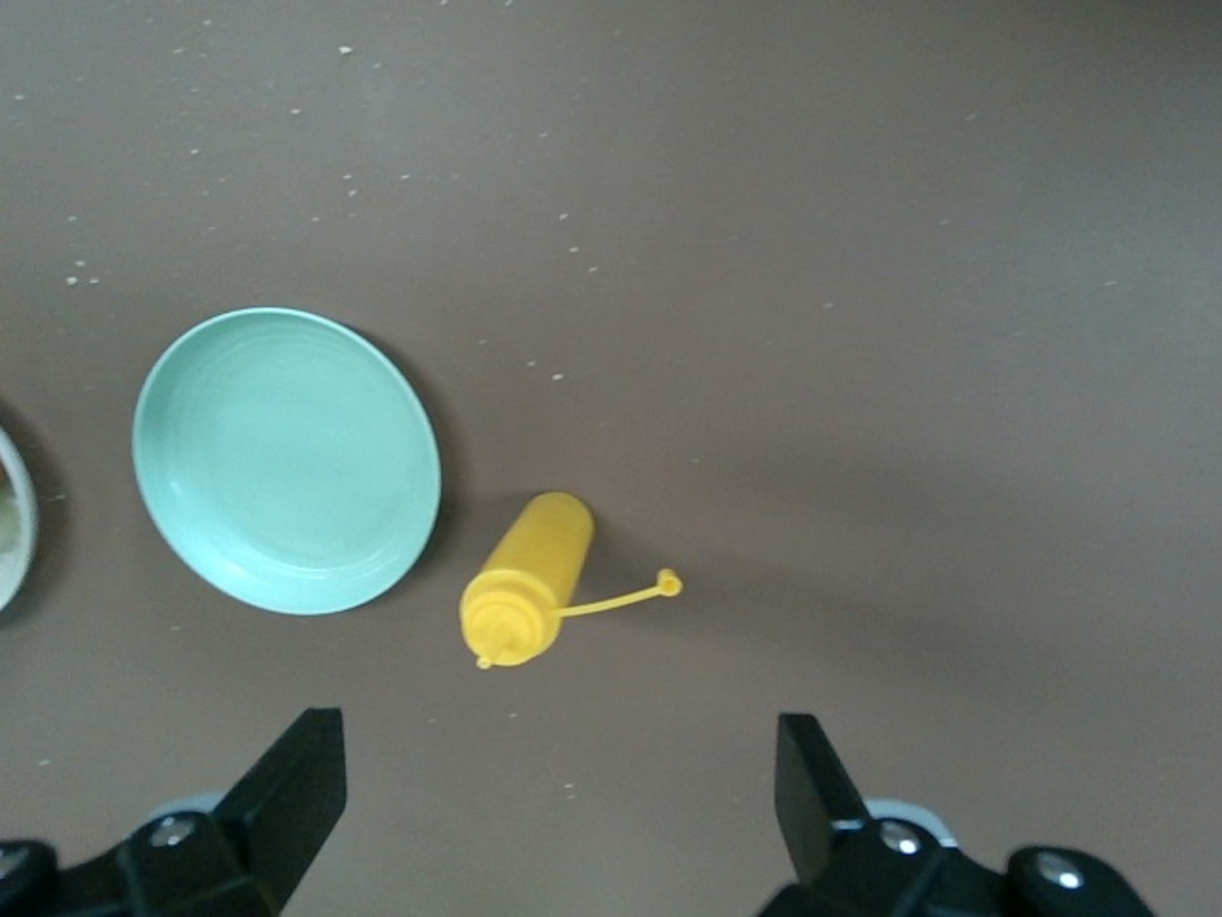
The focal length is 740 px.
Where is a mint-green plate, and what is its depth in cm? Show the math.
Location: (287, 447)
Endpoints: (171, 345), (402, 576)
Apparent span = sqrt((402 - 171)**2 + (576 - 345)**2) = 327 px
True span ~ 19.9 cm
Depth = focal length * true span / apparent span = 740 * 19.9 / 327 = 45.0 cm
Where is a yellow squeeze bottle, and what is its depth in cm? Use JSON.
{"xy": [516, 602], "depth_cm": 34.1}
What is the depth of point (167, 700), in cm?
54.2
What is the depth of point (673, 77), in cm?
41.4
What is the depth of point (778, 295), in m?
0.438
